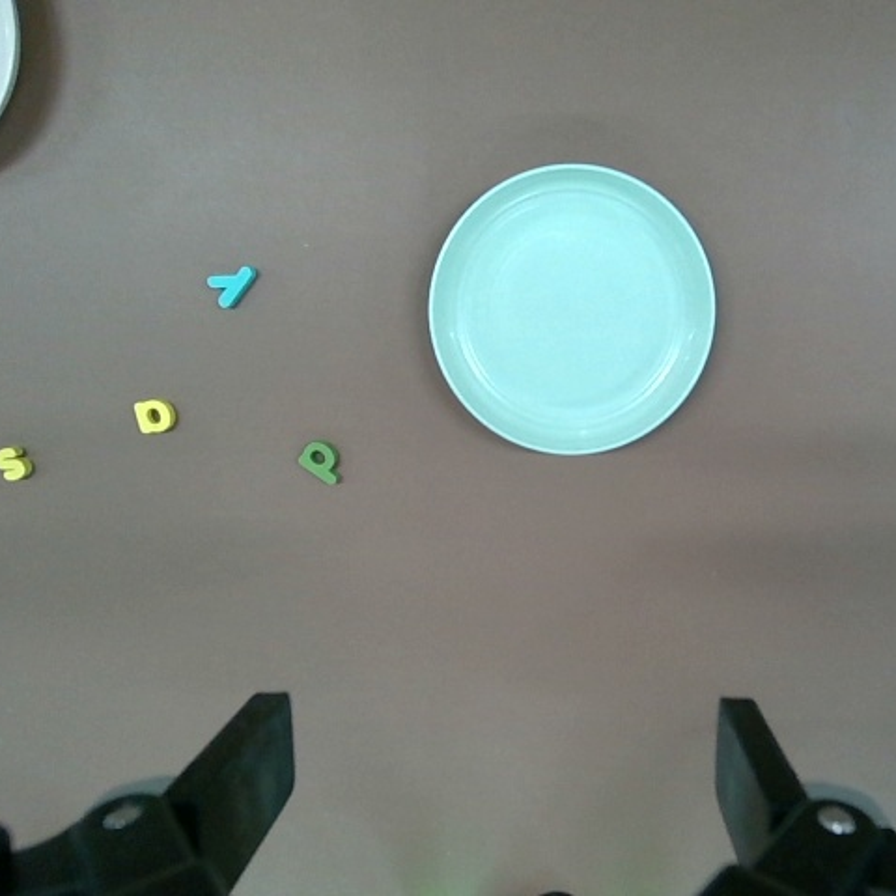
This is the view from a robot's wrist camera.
Looking through the camera, the green plate is about 52cm away.
The physical width of the green plate comes out to 20cm.
